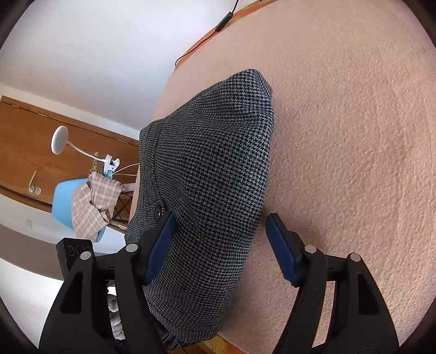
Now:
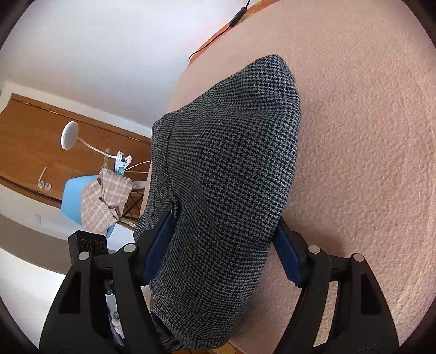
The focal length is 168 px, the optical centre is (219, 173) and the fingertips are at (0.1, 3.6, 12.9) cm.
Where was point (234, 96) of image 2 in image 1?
[214, 108]
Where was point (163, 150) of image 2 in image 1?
[151, 157]
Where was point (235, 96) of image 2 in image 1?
[215, 108]
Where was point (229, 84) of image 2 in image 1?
[210, 97]
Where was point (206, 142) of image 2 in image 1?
[189, 152]
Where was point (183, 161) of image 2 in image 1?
[169, 169]
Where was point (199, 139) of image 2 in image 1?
[183, 149]
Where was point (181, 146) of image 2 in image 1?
[167, 155]
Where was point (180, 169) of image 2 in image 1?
[167, 176]
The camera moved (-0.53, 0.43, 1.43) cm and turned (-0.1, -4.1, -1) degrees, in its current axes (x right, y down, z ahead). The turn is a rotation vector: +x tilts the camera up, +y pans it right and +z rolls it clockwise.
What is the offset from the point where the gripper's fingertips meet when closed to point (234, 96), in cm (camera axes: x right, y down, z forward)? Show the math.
In image 1: (214, 108)
Lens distortion: too large to triangulate
Depth by eye ≈ 12.0 cm
Right of the camera ≈ 1.2 cm
Down from the camera ≈ -5.9 cm
Offset = (right, down, depth) − fingertips = (1.2, -5.9, 12.0) − (0.1, 3.6, 12.9) = (1.1, -9.5, -0.9) cm
Between the fingers? no
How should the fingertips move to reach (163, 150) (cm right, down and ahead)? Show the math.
In image 1: (151, 157)
Lens distortion: small
With the camera's turn undone = (151, 157) rotated by (0.1, 4.1, 1) degrees = (165, 156)
Shift in y = 156 − 150 = 6 px, too small to triangulate
Depth by eye ≈ 16.9 cm
Right of the camera ≈ -5.8 cm
Down from the camera ≈ -2.4 cm
Offset = (right, down, depth) − fingertips = (-5.8, -2.4, 16.9) − (0.1, 3.6, 12.9) = (-5.9, -6.0, 4.0) cm
Between the fingers? no
